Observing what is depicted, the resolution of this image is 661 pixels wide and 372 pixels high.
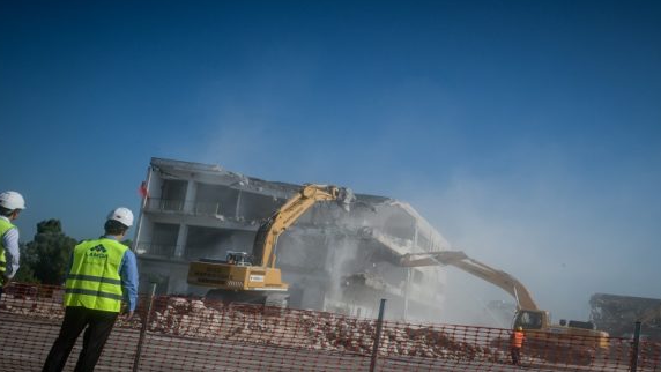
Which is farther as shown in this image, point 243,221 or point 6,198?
point 243,221

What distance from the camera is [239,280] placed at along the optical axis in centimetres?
1663

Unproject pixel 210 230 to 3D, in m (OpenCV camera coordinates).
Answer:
(-8.57, 3.25, 36.54)

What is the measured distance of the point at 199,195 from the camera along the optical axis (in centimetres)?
3787

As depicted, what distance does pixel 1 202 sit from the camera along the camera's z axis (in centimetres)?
509

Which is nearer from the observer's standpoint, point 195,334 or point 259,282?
point 195,334

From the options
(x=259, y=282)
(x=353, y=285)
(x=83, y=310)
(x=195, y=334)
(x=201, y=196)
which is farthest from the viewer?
(x=201, y=196)

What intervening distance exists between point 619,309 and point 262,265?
37160 millimetres

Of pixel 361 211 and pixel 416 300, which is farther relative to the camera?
pixel 416 300

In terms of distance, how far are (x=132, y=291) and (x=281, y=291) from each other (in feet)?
45.7

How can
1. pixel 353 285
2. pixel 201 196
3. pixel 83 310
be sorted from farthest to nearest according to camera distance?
1. pixel 201 196
2. pixel 353 285
3. pixel 83 310

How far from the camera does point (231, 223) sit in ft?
114

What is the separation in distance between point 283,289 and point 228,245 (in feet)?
59.2

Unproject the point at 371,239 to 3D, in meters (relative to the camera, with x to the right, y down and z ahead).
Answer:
(2.65, 3.49, 32.13)

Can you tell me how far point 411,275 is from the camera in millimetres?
41230

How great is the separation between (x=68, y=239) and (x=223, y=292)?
46.9 meters

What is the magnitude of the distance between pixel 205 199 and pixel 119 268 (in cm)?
3375

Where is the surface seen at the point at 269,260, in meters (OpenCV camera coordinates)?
(-2.38, 2.96, 19.84)

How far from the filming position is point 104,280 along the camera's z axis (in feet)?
16.0

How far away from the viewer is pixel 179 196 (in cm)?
3797

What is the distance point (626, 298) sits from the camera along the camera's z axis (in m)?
42.5

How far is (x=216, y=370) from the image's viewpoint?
869cm

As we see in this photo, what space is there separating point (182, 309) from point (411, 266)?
17.0m
